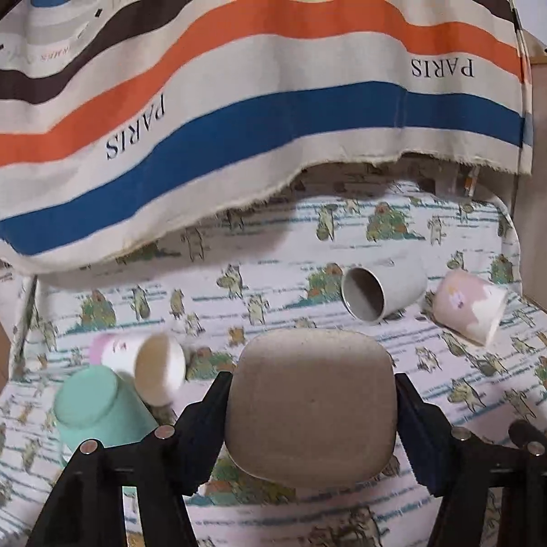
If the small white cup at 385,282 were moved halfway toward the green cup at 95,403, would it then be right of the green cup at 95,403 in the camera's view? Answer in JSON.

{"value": "yes"}

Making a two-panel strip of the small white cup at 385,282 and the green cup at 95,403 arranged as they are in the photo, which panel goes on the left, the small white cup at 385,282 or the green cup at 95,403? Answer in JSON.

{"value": "the green cup"}

